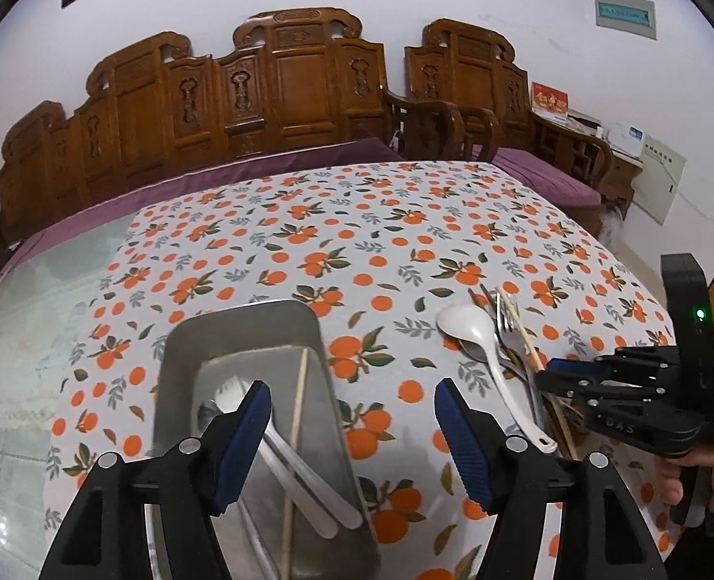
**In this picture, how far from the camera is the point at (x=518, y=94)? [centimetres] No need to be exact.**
118 cm.

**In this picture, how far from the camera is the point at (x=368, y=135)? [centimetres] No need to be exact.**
116 cm.

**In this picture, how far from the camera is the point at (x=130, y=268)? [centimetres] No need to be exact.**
37 cm.

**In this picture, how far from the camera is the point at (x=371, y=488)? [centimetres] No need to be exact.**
17 cm.

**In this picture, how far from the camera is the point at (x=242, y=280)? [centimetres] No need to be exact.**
33 cm.

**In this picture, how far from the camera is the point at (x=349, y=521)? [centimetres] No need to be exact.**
15 cm.

